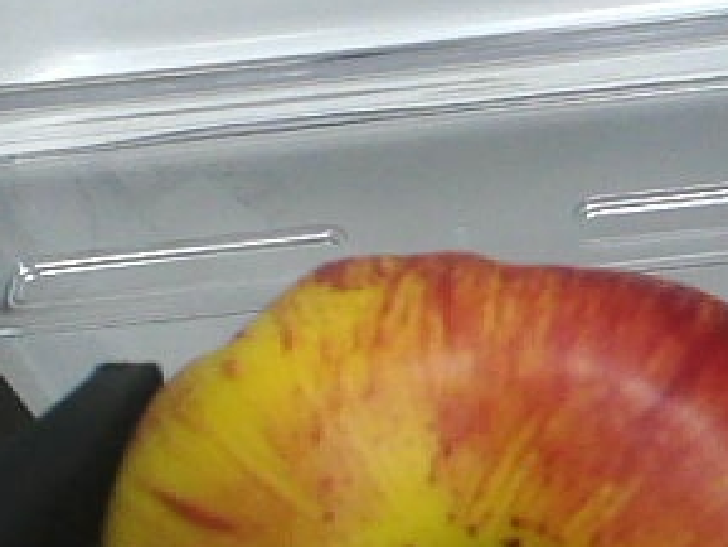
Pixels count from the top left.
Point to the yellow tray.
I don't see a yellow tray.

Report the depth value at pixel x=467, y=417. A rough figure will do.
The camera is 91 millimeters from pixel x=467, y=417.

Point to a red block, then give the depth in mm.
There isn't a red block in this view.

Point to the apple, then give the depth in mm.
x=500, y=467, 89 millimeters

At what distance from the camera does pixel x=568, y=34 appear? A rough figure will do.
The depth is 254 millimeters.

